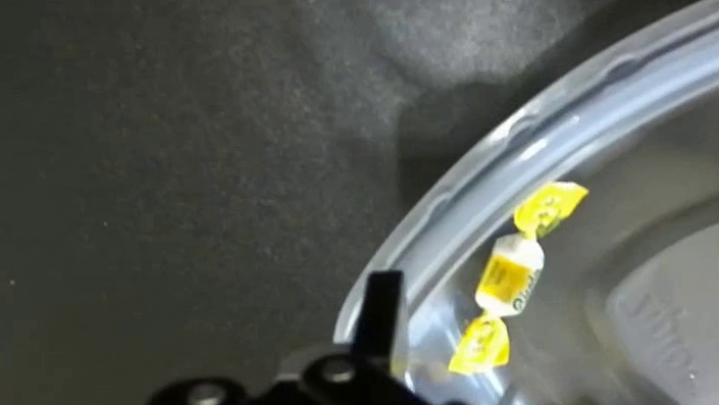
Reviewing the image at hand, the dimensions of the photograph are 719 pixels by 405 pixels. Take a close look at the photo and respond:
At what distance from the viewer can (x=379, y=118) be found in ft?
0.699

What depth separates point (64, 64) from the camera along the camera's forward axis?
232 mm

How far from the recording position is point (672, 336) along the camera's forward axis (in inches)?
8.22

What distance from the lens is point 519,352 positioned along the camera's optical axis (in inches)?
8.79

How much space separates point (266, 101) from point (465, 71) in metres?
0.058

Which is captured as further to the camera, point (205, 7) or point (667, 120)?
point (205, 7)

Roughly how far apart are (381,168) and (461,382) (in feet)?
0.230

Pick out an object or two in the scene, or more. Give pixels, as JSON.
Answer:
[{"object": "clear plastic container", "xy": [520, 129]}]

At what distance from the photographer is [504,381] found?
227mm

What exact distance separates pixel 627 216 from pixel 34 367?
20.6cm

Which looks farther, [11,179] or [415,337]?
[11,179]

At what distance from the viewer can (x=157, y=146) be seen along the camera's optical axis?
234 mm

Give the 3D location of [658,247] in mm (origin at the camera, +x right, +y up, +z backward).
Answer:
(84, -13, -202)

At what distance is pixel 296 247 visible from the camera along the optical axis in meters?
0.233

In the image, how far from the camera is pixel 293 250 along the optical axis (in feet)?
0.769

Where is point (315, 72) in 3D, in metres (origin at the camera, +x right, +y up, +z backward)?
(-0.011, 0.036, -0.214)

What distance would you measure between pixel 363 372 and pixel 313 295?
12.3cm

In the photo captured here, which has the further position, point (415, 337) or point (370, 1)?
point (415, 337)
